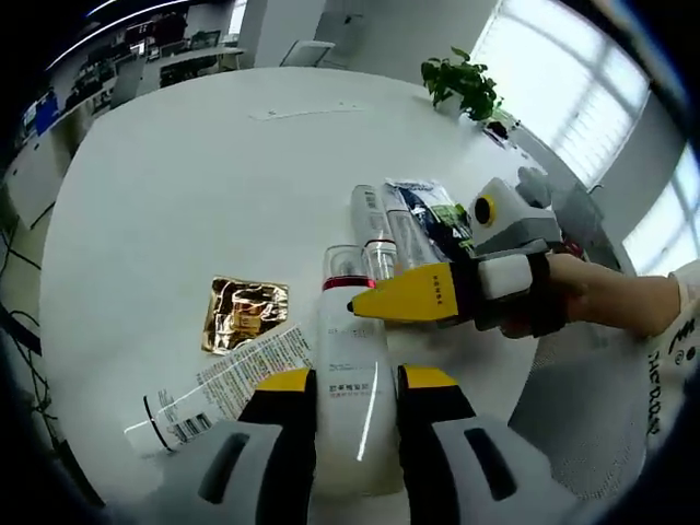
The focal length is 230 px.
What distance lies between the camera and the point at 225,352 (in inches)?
5.51

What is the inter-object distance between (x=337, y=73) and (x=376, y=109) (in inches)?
20.27

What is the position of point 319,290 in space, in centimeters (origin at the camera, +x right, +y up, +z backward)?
(-3.0, -2.5, -19.4)

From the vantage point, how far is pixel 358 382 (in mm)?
89

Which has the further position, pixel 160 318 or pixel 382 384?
pixel 160 318

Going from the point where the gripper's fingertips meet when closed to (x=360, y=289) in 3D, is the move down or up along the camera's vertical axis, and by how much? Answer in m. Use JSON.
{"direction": "up", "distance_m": 0.035}

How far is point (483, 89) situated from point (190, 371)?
1163 mm

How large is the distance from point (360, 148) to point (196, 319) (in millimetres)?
345

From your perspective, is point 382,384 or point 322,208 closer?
point 382,384

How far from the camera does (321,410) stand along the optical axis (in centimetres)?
8.3

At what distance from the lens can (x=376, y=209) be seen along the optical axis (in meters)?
0.228

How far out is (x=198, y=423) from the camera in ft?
0.285

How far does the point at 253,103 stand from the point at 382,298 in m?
0.519

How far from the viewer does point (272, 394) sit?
3.08 inches

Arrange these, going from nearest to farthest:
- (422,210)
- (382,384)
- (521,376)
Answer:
(382,384) → (521,376) → (422,210)

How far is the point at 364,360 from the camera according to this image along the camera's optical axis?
0.320 feet

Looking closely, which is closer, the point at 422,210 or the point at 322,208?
the point at 322,208

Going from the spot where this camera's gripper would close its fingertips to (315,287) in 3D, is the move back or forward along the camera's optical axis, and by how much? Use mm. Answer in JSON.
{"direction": "forward", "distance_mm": 70}

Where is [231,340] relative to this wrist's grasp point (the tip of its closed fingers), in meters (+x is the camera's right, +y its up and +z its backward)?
(-0.089, -0.008, -0.022)

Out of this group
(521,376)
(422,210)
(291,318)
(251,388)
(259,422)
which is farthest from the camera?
(422,210)

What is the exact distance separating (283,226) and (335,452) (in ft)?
0.649

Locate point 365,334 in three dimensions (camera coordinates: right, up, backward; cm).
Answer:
(0.5, -3.6, -10.9)

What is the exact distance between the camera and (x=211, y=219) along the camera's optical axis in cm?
20.1

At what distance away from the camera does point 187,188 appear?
212 mm

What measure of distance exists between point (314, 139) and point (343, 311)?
0.321m

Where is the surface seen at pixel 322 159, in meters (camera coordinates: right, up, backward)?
(-0.048, 0.147, -0.307)

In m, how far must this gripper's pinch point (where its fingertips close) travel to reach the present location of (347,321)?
0.023
